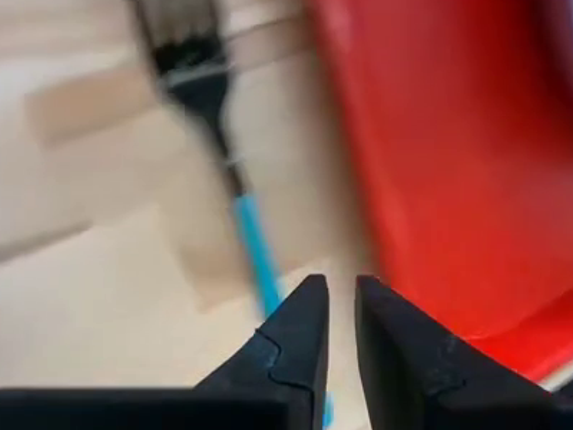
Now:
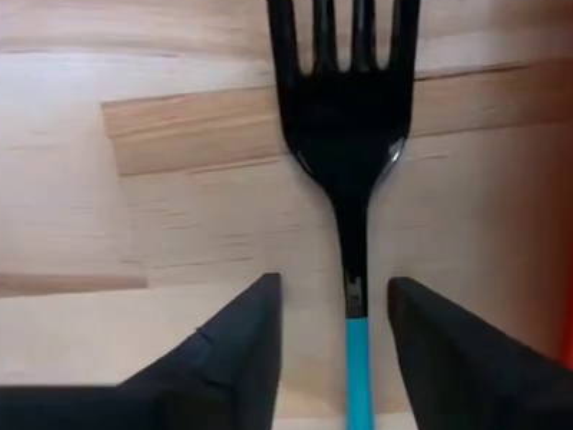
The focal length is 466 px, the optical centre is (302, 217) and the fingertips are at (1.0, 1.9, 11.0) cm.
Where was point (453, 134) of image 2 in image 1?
[253, 70]
